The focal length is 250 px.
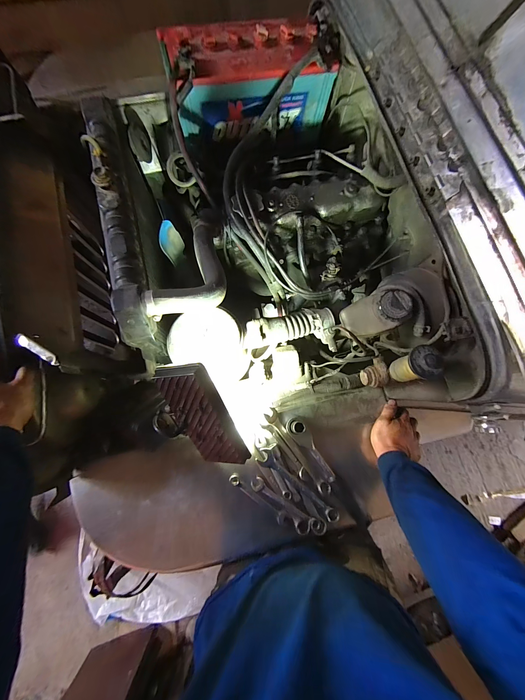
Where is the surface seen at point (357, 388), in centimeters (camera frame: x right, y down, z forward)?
(21.2, 8.6, 55.7)

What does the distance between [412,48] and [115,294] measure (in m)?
0.72

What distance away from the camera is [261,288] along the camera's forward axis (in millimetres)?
741

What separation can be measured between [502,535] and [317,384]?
4.842 feet

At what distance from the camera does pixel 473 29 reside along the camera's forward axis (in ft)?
1.31

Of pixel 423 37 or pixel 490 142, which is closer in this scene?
pixel 490 142

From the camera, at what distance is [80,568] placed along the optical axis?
3.677 ft

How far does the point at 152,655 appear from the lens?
1.04m

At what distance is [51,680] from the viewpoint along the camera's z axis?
1074 millimetres

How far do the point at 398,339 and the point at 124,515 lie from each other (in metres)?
0.68

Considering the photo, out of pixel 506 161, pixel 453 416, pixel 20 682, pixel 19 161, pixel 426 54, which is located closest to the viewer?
pixel 506 161

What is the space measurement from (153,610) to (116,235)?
5.029 feet

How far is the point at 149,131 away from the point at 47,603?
1970 millimetres

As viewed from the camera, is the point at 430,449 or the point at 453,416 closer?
the point at 453,416

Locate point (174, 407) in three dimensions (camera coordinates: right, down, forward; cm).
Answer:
(-15.2, 9.8, 42.9)

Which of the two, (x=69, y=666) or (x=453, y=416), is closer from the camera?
(x=453, y=416)

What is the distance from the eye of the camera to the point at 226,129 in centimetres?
66.3

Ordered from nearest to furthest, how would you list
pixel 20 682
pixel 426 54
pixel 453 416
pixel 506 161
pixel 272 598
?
1. pixel 272 598
2. pixel 506 161
3. pixel 426 54
4. pixel 453 416
5. pixel 20 682

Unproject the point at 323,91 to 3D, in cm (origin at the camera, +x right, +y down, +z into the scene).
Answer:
(15.7, -66.6, 64.1)

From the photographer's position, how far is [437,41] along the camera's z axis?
0.43 meters

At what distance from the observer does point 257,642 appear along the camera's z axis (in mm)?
246

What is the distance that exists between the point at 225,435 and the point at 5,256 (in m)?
0.51

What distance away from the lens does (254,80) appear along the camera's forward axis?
588mm
